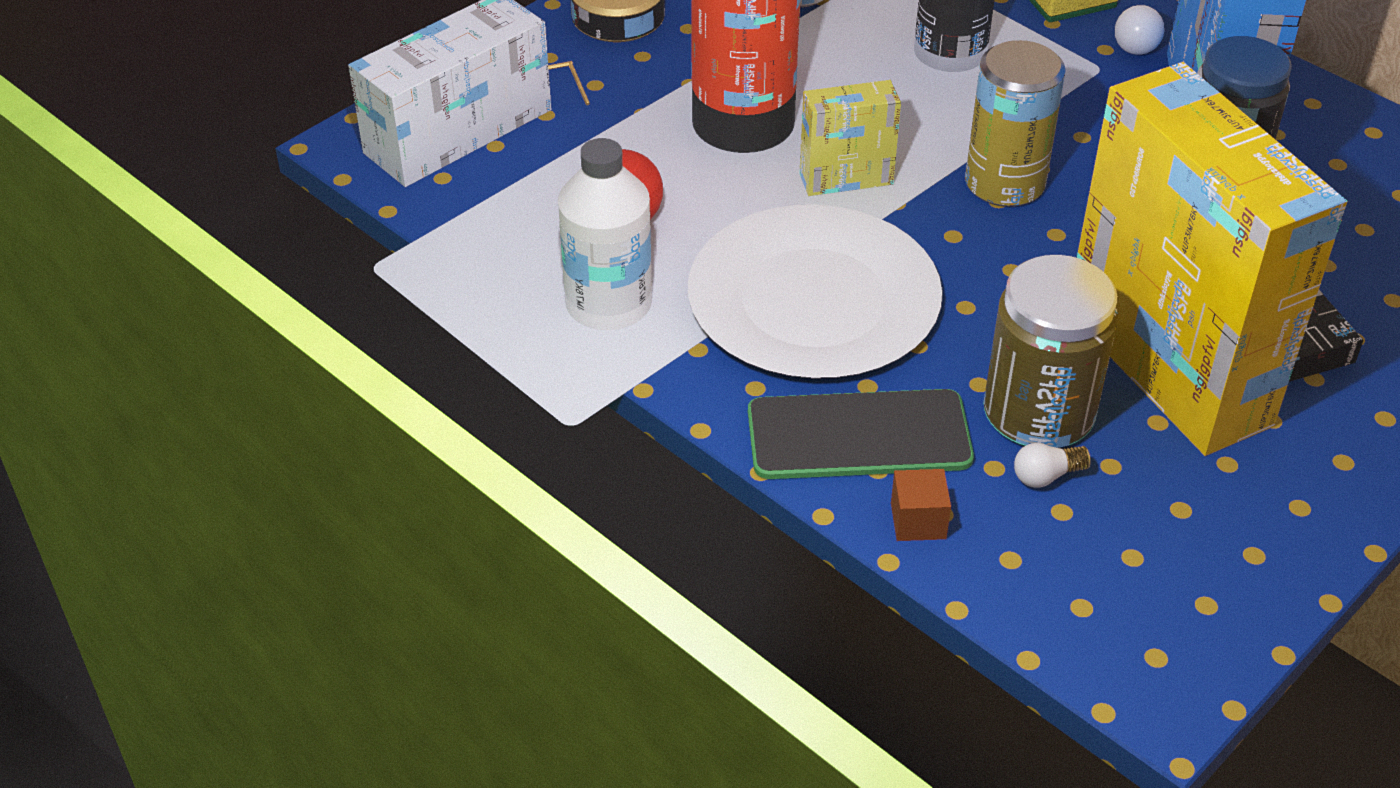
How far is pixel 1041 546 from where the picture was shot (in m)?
1.263

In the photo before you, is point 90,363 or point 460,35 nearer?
point 90,363

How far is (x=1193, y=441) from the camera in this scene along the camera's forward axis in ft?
4.351

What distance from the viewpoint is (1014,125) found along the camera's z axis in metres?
1.446

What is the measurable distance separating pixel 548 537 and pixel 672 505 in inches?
53.83

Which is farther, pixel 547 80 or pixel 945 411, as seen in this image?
pixel 547 80

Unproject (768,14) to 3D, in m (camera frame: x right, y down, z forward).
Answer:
(0.054, -0.299, 1.462)

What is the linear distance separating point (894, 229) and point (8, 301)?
0.661 meters

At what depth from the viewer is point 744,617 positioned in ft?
6.884

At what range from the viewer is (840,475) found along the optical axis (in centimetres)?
130.6

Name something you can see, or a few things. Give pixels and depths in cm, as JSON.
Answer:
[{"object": "can", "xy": [1014, 122], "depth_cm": 144.4}, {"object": "bottle", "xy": [605, 240], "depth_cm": 134.5}]

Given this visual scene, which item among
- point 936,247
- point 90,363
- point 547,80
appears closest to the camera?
point 90,363

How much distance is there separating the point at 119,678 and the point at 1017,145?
0.914 metres

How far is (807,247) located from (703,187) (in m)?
0.114

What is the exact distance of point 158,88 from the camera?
2784mm

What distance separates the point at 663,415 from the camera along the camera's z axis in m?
1.349

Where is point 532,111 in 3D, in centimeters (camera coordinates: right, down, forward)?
(-14.3, -24.1, 158.3)

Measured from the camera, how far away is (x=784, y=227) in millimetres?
1475
